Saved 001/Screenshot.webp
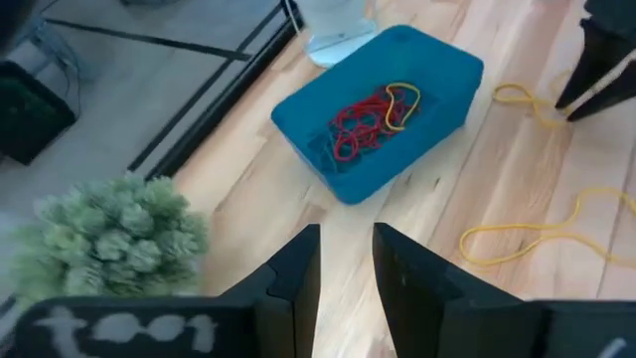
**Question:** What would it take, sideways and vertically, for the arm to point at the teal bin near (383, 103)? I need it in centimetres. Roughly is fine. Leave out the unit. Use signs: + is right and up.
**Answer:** 6, 1

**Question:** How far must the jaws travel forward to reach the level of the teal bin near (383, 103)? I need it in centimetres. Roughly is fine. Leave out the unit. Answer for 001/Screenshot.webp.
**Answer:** 29

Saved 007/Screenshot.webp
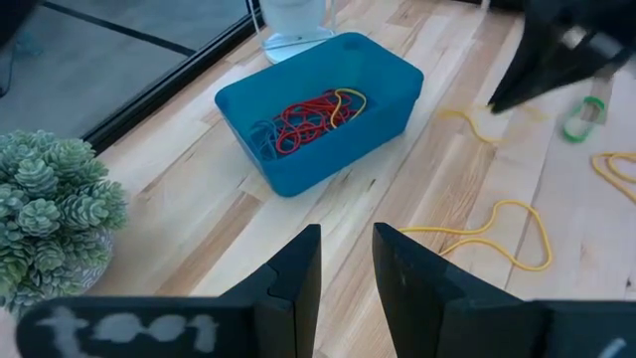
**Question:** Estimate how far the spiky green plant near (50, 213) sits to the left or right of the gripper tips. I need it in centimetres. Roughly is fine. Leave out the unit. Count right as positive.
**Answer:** -18

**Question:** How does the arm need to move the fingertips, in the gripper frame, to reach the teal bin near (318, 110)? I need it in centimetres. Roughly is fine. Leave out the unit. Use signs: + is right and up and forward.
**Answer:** -1, 0, 29

